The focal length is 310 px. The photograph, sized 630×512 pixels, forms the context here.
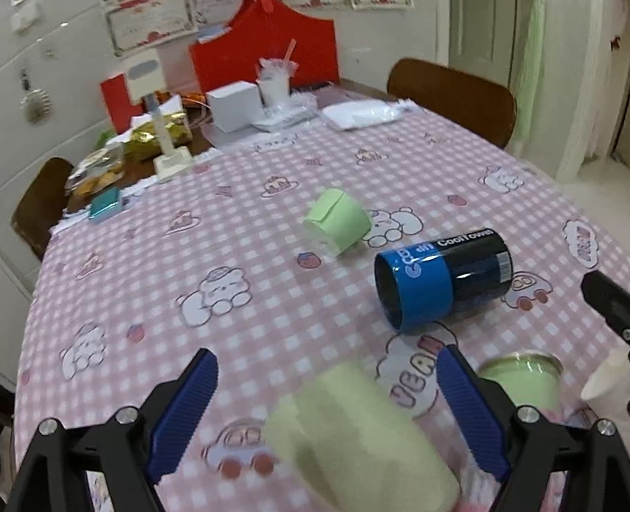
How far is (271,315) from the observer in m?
0.280

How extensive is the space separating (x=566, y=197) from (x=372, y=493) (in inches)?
18.98

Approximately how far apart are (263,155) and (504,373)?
1.544ft

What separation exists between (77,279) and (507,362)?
0.498 m

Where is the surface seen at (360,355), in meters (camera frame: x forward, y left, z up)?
(0.243, -0.037, -0.081)

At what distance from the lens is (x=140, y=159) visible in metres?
0.584

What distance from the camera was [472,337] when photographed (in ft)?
0.783

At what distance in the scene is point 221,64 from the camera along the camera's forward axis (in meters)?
0.689

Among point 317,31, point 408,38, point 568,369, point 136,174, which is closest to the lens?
point 568,369

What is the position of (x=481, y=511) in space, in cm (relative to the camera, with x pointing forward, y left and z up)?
(10.2, -8.6, -13.3)

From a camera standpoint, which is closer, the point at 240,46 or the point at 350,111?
the point at 350,111

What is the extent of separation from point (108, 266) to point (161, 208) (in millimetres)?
126

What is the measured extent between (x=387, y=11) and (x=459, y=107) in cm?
63.6

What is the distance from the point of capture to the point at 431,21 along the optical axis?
38.74 inches

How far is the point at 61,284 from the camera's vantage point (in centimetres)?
34.3

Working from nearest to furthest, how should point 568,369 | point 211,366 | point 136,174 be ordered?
point 211,366
point 568,369
point 136,174

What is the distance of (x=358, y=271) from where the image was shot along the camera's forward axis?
1.007 ft

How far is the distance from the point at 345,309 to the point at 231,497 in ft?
0.618

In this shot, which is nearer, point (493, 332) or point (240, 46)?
point (493, 332)

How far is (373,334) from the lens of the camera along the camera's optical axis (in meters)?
0.256

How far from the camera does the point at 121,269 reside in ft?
1.144

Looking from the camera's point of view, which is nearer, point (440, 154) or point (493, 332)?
point (493, 332)

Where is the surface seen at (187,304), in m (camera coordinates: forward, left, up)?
(0.298, 0.132, -0.049)
